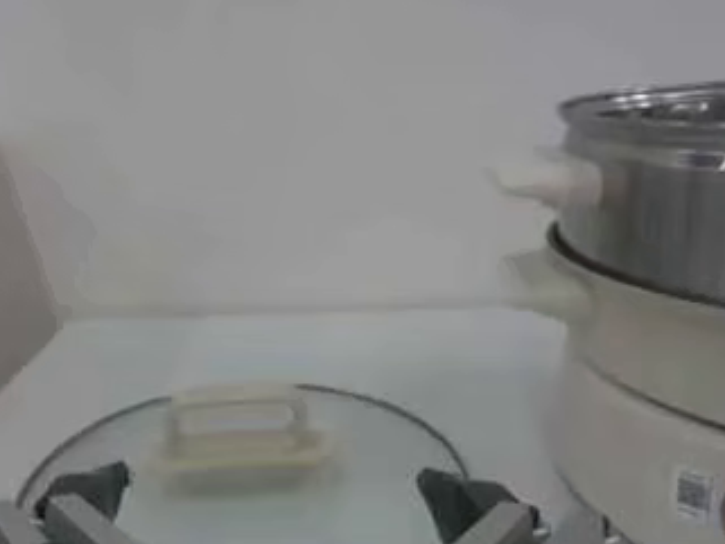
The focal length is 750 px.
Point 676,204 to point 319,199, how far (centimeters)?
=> 43.7 centimeters
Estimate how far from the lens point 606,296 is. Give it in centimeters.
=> 38.4 centimeters
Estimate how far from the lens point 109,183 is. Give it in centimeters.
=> 73.2 centimeters
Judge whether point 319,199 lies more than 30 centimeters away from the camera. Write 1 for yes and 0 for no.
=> 1
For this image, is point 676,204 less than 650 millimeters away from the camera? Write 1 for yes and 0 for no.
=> 1
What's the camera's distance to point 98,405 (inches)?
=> 22.3 inches
